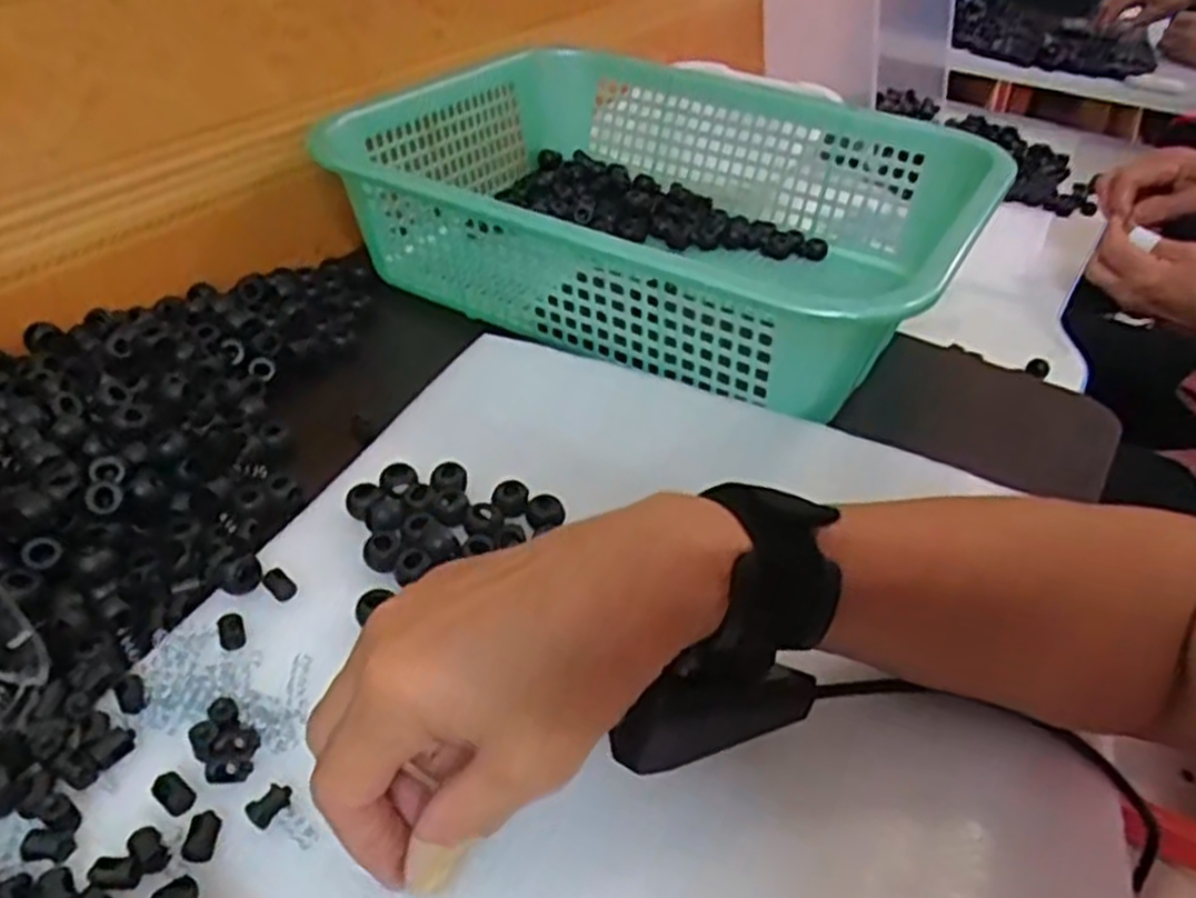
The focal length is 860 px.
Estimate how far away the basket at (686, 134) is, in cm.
56.9
